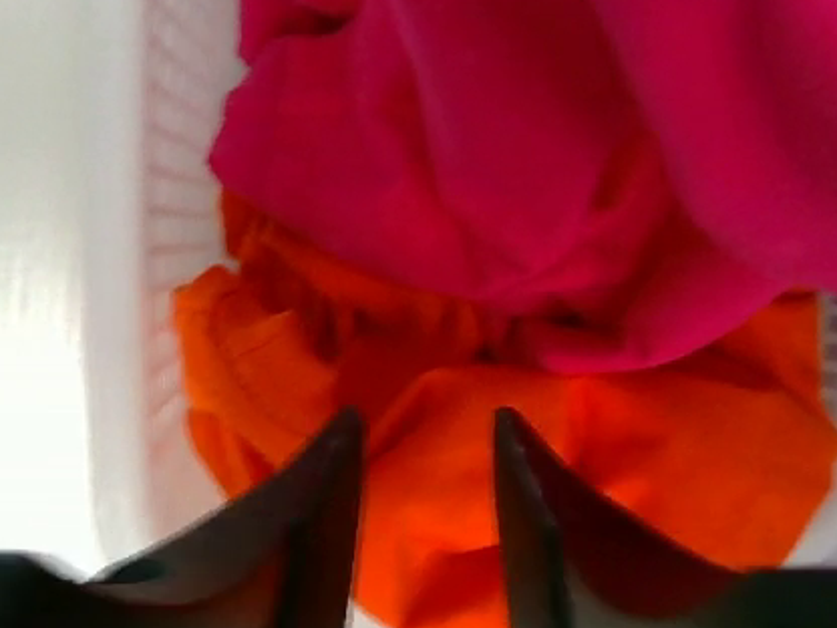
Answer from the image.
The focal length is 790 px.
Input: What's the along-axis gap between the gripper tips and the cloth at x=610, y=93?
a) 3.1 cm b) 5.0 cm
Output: b
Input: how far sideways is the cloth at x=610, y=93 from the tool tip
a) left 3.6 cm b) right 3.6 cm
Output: b
